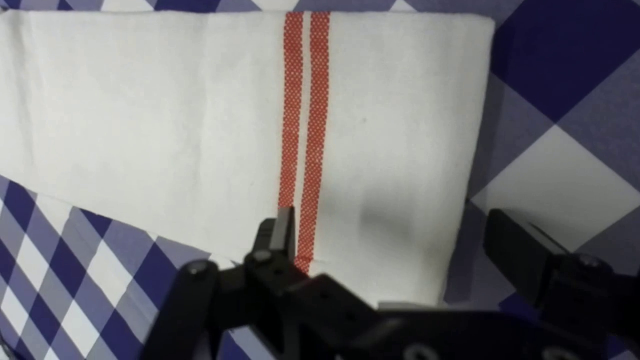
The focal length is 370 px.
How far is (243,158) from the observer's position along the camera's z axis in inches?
8.25

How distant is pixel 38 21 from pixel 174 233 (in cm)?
18.8

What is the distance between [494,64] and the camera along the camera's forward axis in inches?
5.91

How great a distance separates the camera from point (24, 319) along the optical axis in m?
0.388

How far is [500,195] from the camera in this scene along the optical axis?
0.158 metres

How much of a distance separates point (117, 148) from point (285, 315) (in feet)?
0.707

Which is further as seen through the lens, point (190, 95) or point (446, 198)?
point (190, 95)

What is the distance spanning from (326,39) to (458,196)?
0.306ft

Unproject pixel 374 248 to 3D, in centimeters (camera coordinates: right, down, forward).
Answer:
(2.8, 3.4, 18.4)

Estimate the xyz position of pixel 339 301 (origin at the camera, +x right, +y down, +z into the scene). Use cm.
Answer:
(0.5, 3.0, 8.9)

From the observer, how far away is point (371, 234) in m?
0.183

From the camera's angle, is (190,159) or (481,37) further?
(190,159)

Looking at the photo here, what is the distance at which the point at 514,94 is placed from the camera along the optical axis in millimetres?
148

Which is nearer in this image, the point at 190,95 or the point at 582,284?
the point at 582,284

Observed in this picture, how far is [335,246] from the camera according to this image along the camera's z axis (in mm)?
194

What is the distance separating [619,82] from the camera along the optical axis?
13.3 centimetres

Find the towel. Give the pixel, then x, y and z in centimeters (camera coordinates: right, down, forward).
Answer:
[390, 100], at (3.2, -3.6, 16.5)
